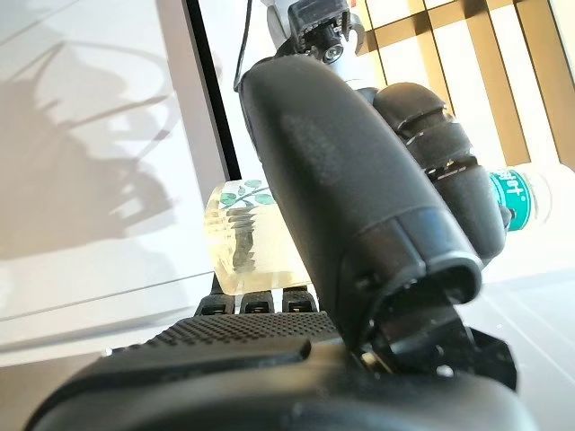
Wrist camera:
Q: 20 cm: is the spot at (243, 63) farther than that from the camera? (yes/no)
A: Yes.
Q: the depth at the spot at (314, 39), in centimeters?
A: Somewhere near 17 cm.
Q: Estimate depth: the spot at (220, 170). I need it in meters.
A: Close to 0.37 m.
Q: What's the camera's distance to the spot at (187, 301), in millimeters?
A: Approximately 406 mm.
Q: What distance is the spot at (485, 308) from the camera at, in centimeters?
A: About 30 cm.
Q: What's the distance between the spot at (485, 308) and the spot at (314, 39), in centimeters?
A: It's about 32 cm.
